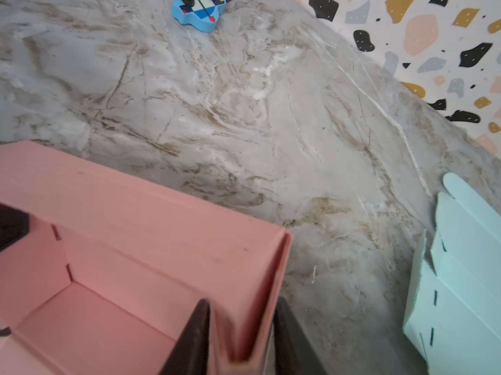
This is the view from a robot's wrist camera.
If I rotate the picture 270 degrees clockwise, is the gripper below or above the blue toy at (198,10)?
above
If the gripper's lateral error is its position minus the blue toy at (198,10)'s, with rightward positive in the camera view, is that error positive or negative?
positive
